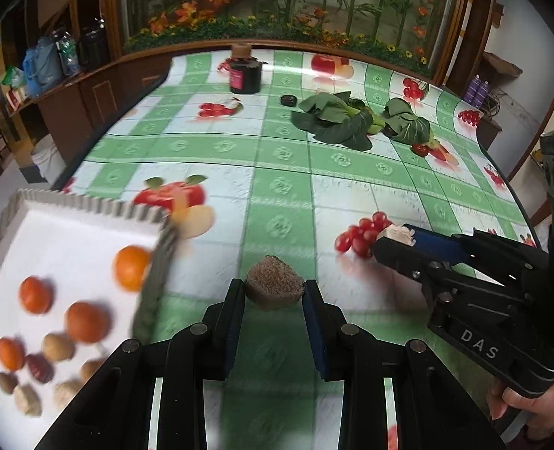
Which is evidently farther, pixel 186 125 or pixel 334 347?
pixel 186 125

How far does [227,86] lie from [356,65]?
26.7cm

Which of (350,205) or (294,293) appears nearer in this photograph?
(294,293)

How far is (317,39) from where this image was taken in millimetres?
847

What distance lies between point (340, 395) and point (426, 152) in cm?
34.3

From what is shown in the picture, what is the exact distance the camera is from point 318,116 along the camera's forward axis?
0.912ft

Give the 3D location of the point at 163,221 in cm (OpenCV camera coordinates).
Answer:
(-7.7, -0.3, 14.3)

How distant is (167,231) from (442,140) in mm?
506

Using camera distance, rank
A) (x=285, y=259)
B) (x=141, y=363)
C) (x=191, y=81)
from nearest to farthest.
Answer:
1. (x=141, y=363)
2. (x=285, y=259)
3. (x=191, y=81)

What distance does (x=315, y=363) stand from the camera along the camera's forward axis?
76 millimetres

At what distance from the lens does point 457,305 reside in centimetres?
6.8

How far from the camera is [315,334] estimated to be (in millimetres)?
84

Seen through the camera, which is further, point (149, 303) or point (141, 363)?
point (149, 303)

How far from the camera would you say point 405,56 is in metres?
0.86

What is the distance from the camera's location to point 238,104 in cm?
32.3

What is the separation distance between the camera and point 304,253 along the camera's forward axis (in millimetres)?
178

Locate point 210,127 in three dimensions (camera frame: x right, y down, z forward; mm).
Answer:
(-87, -130, 275)

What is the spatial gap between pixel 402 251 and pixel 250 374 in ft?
0.40

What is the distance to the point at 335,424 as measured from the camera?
0.10m

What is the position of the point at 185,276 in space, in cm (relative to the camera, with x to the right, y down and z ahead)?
(-6.8, 3.8, 15.7)

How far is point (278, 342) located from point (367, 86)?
495mm

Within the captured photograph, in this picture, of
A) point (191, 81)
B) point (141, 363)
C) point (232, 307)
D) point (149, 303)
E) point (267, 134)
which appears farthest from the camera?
point (191, 81)
